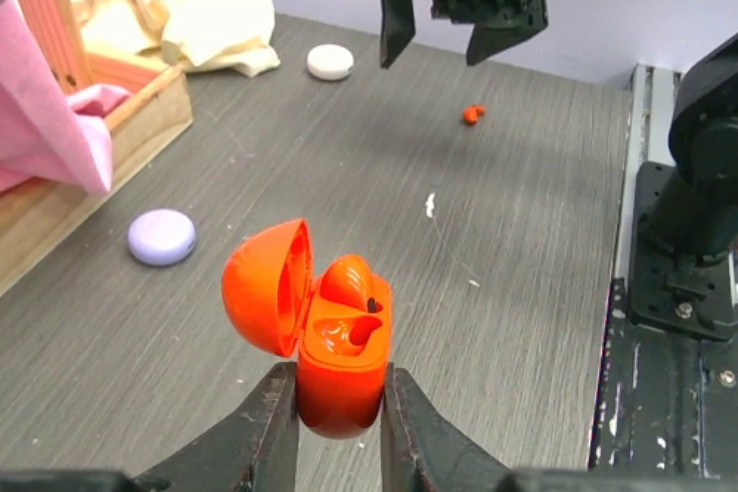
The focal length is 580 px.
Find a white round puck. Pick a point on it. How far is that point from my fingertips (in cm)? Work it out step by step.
Where the fingertips would meet: at (334, 377), depth ~ 14.9 cm
White round puck: at (331, 64), depth ~ 60.2 cm
Forward = object depth - fingertip depth = 60.2 - 14.9 = 45.3 cm
Right of the fingertips ~ -1.0 cm
Down from the fingertips ~ -27.4 cm
Total distance = sqrt(forward**2 + right**2 + down**2) = sqrt(45.3**2 + (-1.0)**2 + (-27.4)**2) = 53.0 cm
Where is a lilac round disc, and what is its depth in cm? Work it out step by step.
Pixel: (160, 238)
Edge pixels: (127, 237), (194, 237)
Apparent size = 194 - 127 = 67 px
Actual size ~ 4.7 cm
Distance from the camera = focal length * actual size / apparent size = 580 * 4.7 / 67 = 40.7 cm
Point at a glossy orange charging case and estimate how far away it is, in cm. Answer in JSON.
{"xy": [337, 315], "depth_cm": 13.8}
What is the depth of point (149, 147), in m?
0.496
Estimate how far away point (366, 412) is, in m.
0.129
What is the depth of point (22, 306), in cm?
39.4
